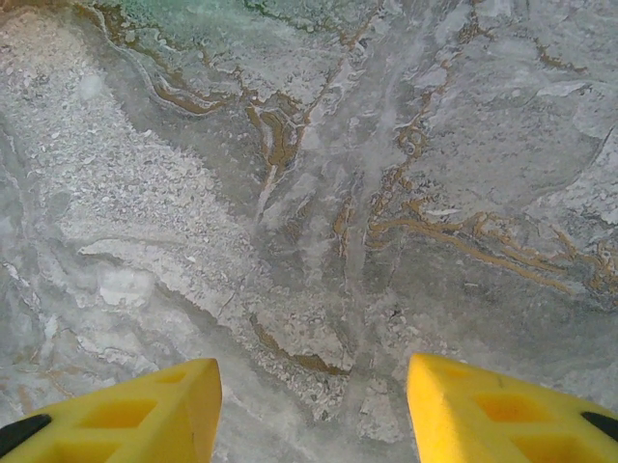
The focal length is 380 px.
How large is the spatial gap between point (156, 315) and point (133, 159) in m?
0.07

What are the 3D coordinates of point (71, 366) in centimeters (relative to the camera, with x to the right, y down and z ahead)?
(-9.6, 5.4, 15.0)

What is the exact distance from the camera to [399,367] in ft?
0.41

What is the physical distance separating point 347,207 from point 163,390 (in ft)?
0.28

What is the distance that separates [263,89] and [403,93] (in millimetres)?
55

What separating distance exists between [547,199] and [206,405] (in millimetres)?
120

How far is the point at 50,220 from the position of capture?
162 millimetres

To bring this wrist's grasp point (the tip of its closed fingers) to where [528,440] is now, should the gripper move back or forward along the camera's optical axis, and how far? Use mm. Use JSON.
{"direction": "back", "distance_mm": 35}

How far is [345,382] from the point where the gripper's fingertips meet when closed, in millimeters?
40

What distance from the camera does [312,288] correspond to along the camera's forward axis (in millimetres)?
135

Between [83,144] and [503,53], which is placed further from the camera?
[83,144]

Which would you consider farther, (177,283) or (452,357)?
(177,283)

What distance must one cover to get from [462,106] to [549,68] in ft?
0.10

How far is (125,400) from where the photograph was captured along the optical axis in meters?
0.07

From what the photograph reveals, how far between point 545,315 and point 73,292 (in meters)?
0.18

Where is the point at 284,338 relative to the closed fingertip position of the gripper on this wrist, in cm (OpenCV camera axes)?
(-1.0, 0.3, 4.1)

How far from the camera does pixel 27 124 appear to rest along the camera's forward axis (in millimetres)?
172

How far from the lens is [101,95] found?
16.6 centimetres

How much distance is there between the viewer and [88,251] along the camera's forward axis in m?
0.16

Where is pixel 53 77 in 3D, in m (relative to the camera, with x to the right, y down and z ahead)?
(-0.119, -0.072, 0.173)

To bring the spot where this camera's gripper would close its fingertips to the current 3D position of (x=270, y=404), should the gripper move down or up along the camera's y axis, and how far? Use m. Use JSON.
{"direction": "down", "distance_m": 0.026}

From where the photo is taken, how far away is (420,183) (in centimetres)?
13.3

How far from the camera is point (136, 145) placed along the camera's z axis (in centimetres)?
15.9

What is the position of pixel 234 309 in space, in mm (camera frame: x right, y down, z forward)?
(-28, 29, 140)

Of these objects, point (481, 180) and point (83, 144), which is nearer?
point (481, 180)
